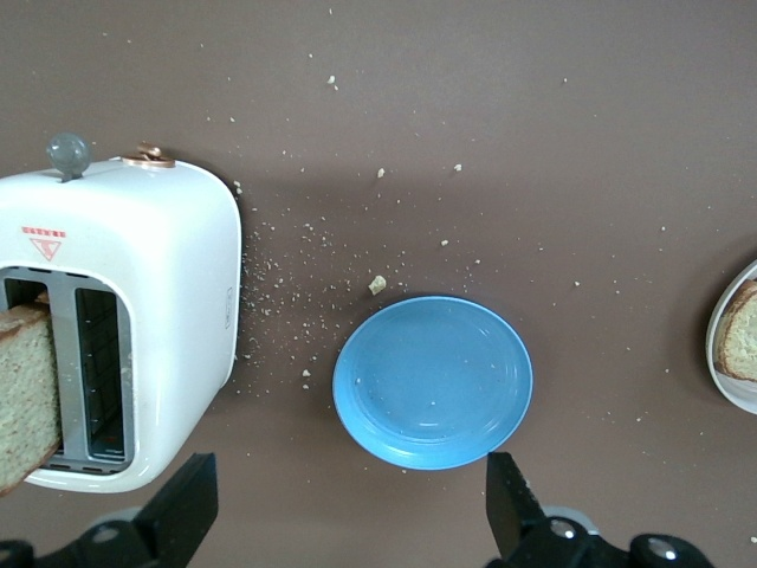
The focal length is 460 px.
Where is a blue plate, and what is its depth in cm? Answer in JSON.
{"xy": [434, 375], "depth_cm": 47.2}
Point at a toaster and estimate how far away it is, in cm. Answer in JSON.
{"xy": [130, 245], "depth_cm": 26.7}
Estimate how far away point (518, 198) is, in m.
0.416
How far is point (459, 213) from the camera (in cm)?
42.1
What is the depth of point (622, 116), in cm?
39.2
